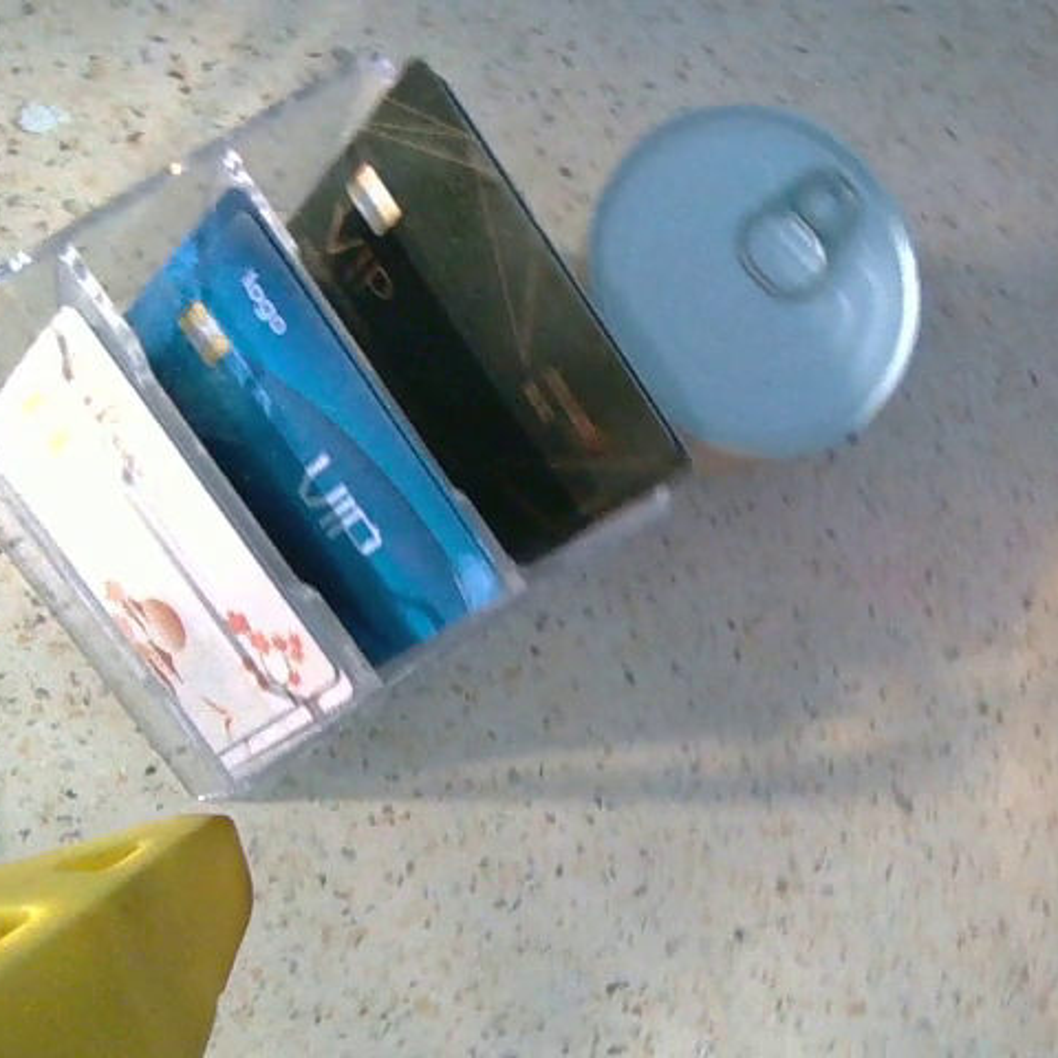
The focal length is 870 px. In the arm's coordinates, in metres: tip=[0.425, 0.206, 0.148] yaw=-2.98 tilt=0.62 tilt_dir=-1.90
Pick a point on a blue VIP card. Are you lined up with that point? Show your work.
Blue VIP card: pixel (351, 497)
Spot straight below the gripper: (501, 716)
Gap right in the picture ≈ -0.036 m
Gap up in the picture ≈ 0.049 m
Picture right, in the arm's axes = (cos(yaw), sin(yaw)) = (cos(-2.98), sin(-2.98)) = (-0.987, -0.161)
Picture up, in the arm's axes = (-sin(yaw), cos(yaw)) = (0.161, -0.987)
Move = gap right × picture right + gap up × picture up = -0.036 × (-0.987, -0.161) + 0.049 × (0.161, -0.987) = (0.043, -0.043) m
New position = tip + move = (0.425, 0.206) + (0.043, -0.043) = (0.468, 0.163) m
Distance to move = √(0.043² + (-0.043)²) = 0.061 m
Lined up (within 0.02 m)? 0.061 ≥ 0.02, so no
